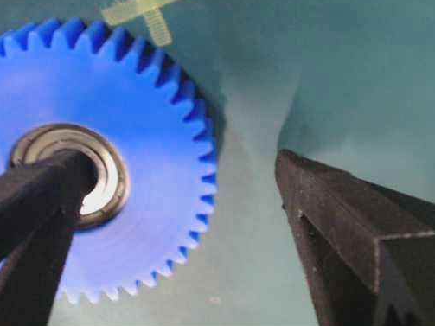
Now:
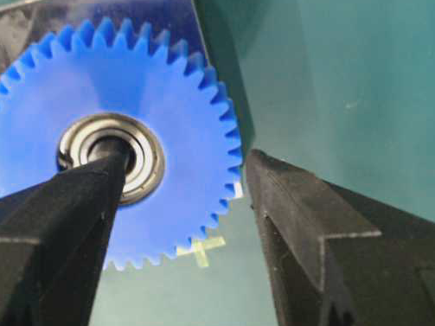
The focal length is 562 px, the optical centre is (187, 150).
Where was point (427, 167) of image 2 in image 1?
out of view
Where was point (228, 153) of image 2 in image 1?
moved
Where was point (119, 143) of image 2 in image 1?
moved
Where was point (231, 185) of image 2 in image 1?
moved
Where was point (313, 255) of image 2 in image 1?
on the gripper
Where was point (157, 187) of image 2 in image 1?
moved
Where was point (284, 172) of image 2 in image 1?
on the gripper
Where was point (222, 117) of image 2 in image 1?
moved
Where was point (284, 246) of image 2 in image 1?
on the gripper
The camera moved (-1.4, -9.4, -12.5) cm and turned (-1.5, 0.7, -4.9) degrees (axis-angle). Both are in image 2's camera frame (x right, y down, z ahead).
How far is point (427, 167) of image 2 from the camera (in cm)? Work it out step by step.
In image 1: out of view, so can't triangulate
Depth ≈ 25.7 cm
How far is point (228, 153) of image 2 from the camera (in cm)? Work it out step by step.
In image 1: it moved, so can't triangulate
Depth ≈ 18.2 cm
